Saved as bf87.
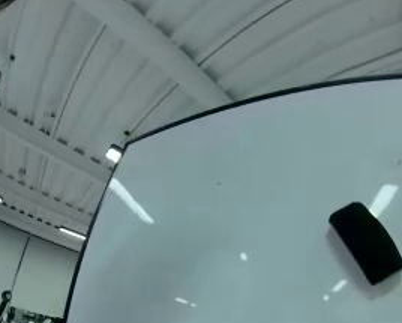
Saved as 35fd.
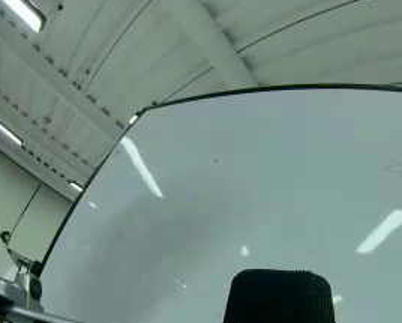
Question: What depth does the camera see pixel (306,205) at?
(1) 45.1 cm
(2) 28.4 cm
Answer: (2)

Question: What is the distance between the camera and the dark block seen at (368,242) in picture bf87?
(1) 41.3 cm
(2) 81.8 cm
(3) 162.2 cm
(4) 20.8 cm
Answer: (4)

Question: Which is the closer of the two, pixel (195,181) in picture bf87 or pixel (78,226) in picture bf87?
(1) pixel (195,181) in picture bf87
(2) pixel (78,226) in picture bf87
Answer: (1)

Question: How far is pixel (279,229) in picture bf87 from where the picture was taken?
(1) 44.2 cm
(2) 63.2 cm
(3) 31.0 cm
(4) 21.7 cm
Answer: (3)

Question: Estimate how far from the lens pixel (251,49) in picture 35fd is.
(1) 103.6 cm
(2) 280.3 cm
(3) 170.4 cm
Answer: (3)

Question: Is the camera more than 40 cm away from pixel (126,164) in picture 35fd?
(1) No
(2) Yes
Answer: (2)

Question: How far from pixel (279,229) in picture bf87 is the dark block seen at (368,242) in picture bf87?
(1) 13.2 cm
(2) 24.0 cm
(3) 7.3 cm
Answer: (1)

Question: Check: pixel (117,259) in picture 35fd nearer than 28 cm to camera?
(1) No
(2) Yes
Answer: (1)

